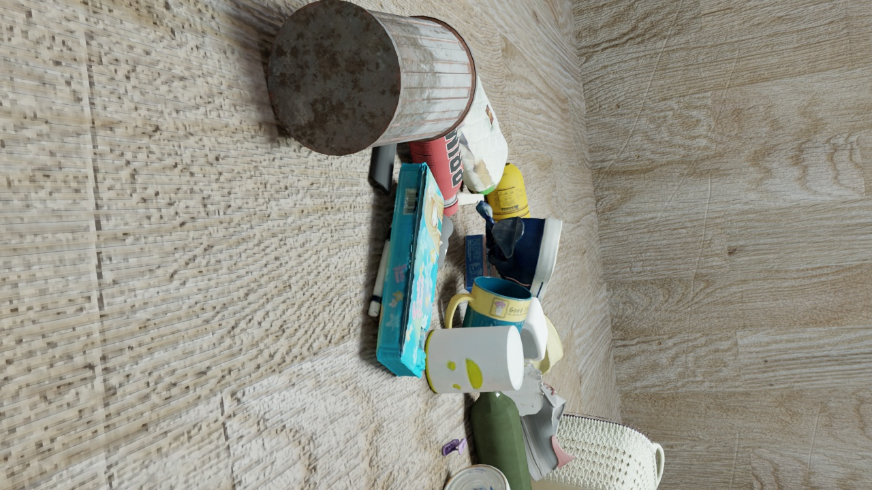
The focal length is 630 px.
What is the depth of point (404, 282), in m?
0.67
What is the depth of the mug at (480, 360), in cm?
78.8
